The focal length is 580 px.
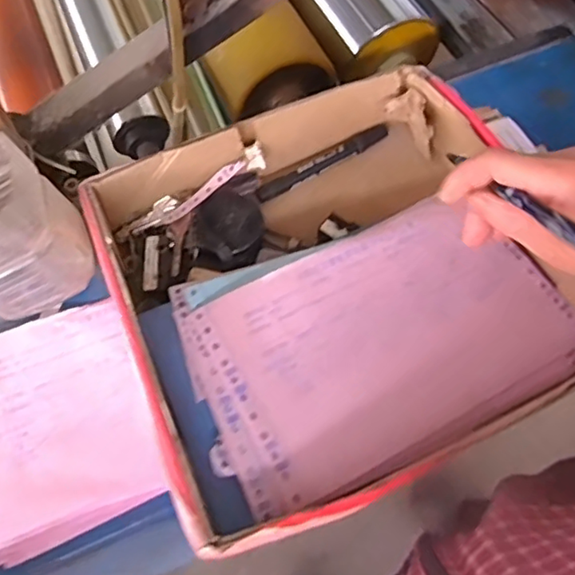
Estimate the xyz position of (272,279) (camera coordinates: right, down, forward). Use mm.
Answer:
(-11, -7, 409)

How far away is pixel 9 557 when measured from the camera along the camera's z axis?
0.37 m

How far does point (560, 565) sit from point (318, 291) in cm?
20.1

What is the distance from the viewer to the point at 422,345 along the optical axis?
414 mm

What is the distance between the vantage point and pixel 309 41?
0.67 meters

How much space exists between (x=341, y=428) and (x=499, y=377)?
0.383 feet

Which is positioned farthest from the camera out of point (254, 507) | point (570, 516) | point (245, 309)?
point (245, 309)

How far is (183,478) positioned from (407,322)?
0.602 feet

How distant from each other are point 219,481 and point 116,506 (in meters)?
0.09

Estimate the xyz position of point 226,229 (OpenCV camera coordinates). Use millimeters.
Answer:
(-48, -46, 443)

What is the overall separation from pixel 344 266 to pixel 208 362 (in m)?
0.12

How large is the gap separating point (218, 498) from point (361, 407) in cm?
10.6

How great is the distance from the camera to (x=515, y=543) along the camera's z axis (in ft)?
0.96

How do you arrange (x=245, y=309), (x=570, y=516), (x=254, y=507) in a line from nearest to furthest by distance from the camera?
1. (x=570, y=516)
2. (x=254, y=507)
3. (x=245, y=309)

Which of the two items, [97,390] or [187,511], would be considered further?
[97,390]

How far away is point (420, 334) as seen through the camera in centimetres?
41.6

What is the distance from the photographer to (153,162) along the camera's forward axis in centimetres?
41.8

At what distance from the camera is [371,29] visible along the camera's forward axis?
702mm

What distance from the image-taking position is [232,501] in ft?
1.12

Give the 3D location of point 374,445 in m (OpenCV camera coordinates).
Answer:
(0.052, 0.095, 0.381)

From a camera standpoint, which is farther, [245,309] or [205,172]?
[205,172]

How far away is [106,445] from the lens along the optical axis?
1.329 feet

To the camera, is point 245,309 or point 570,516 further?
point 245,309
